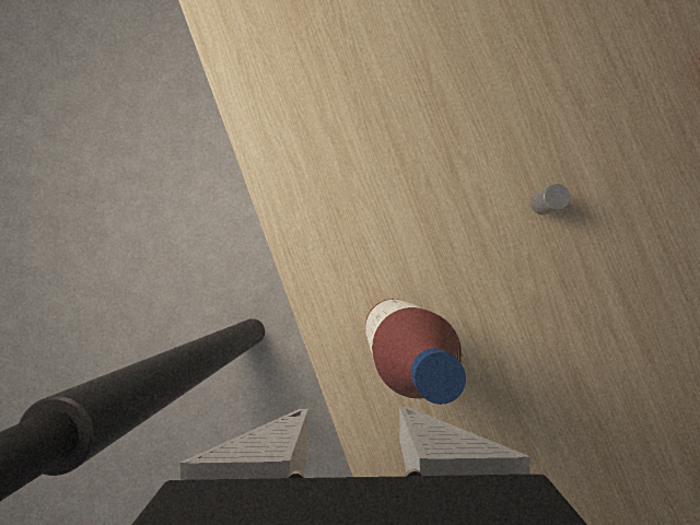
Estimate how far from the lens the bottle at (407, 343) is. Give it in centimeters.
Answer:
Around 23.7 cm
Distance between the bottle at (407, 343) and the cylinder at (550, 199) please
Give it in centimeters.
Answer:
Around 28.1 cm
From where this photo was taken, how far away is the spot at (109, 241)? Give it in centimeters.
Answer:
Around 121.6 cm
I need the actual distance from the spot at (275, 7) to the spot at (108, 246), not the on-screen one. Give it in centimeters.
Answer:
Around 111.4 cm
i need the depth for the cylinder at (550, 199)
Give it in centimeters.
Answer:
Around 39.7 cm
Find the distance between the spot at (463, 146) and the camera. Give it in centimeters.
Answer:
Around 43.3 cm
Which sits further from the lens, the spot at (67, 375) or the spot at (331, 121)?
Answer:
The spot at (67, 375)
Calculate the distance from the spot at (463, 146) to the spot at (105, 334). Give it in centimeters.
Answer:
Around 131.6 cm
